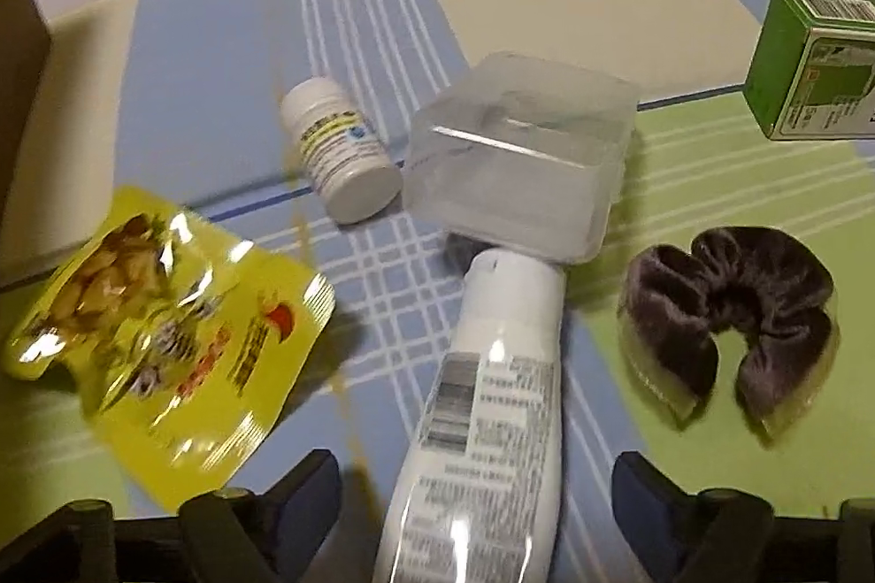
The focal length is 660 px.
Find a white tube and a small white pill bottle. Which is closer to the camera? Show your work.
White tube: at (472, 517), depth ≈ 15.4 cm
Small white pill bottle: at (349, 166), depth ≈ 19.5 cm
Depths: 15.4 < 19.5
Closer to the camera: white tube
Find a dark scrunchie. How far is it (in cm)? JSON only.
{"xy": [748, 279], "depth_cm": 16.7}
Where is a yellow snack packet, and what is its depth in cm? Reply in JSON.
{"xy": [182, 330], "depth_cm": 17.8}
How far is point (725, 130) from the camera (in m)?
0.24
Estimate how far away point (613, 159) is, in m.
0.16
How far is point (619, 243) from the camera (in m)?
0.21
